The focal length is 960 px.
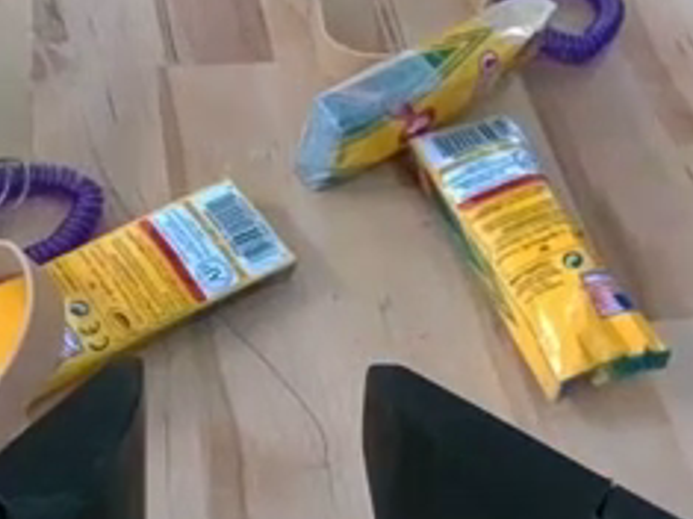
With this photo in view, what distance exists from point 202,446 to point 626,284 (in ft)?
0.47

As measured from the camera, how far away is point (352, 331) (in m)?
0.29

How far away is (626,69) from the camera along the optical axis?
1.239 feet

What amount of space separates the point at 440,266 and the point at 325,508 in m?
0.09

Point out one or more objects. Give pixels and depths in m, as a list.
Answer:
- yellow crayon box (143,269): 0.271 m

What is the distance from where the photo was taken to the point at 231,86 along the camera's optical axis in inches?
13.45

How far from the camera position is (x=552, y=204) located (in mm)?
298

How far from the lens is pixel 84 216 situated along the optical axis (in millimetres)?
290

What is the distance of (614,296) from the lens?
28.1cm

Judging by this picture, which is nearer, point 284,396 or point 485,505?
point 485,505

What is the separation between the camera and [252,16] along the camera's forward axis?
365 mm

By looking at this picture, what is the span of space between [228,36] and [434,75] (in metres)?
0.09

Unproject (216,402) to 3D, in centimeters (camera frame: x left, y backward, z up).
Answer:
(3.7, -26.7, -4.0)

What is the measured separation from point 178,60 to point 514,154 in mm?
124

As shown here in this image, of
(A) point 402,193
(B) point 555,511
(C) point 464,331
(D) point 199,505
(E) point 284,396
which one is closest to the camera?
(B) point 555,511

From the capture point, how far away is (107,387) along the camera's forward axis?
0.309ft

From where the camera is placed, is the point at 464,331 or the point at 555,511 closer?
the point at 555,511

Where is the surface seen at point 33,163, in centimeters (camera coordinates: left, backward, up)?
(10.2, -29.9, 3.1)
